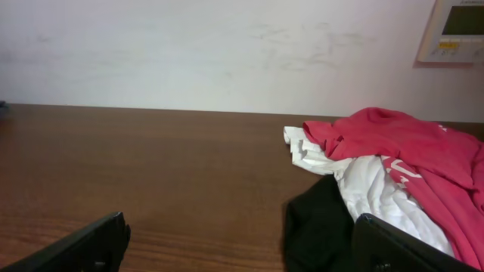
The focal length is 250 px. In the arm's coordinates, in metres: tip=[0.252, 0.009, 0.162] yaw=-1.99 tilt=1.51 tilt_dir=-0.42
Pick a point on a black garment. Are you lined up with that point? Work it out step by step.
Black garment: pixel (320, 224)
Where the gripper would land if lowered vertically: below the picture
Offset right in the picture ~ 0.094 m
Offset up in the picture ~ 0.140 m
Picture right, in the arm's axes = (cos(yaw), sin(yaw)) = (cos(-1.99), sin(-1.99)) = (-0.407, -0.913)
Picture up, in the arm's axes = (-sin(yaw), cos(yaw)) = (0.913, -0.407)
Move = offset right * picture right + offset up * picture up = 0.094 * (-0.407, -0.913) + 0.140 * (0.913, -0.407) = (0.090, -0.143) m
New position = tip + move = (0.252, 0.009) + (0.090, -0.143) = (0.342, -0.134) m
Distance to move = sqrt(0.090**2 + (-0.143)**2) = 0.169 m
Lined up (within 0.02 m)? 0.169 >= 0.02, so no
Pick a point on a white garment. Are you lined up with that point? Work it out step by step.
White garment: pixel (373, 196)
Where the gripper would land if lowered vertically: below the picture
Offset right in the picture ~ 0.177 m
Offset up in the picture ~ 0.184 m
Picture right, in the arm's axes = (cos(yaw), sin(yaw)) = (cos(-1.99), sin(-1.99)) = (-0.407, -0.913)
Picture up, in the arm's axes = (-sin(yaw), cos(yaw)) = (0.913, -0.407)
Move = offset right * picture right + offset up * picture up = 0.177 * (-0.407, -0.913) + 0.184 * (0.913, -0.407) = (0.096, -0.236) m
New position = tip + move = (0.252, 0.009) + (0.096, -0.236) = (0.348, -0.227) m
Distance to move = sqrt(0.096**2 + (-0.236)**2) = 0.255 m
Lined up (within 0.02 m)? 0.255 >= 0.02, so no
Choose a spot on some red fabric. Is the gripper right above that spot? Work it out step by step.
Red fabric: pixel (432, 155)
Where the gripper would land if lowered vertically: below the picture
Offset right in the picture ~ 0.293 m
Offset up in the picture ~ 0.251 m
Picture right, in the arm's axes = (cos(yaw), sin(yaw)) = (cos(-1.99), sin(-1.99)) = (-0.407, -0.913)
Picture up, in the arm's axes = (-sin(yaw), cos(yaw)) = (0.913, -0.407)
Move = offset right * picture right + offset up * picture up = 0.293 * (-0.407, -0.913) + 0.251 * (0.913, -0.407) = (0.110, -0.370) m
New position = tip + move = (0.252, 0.009) + (0.110, -0.370) = (0.362, -0.361) m
Distance to move = sqrt(0.110**2 + (-0.370)**2) = 0.386 m
Lined up (within 0.02 m)? 0.386 >= 0.02, so no
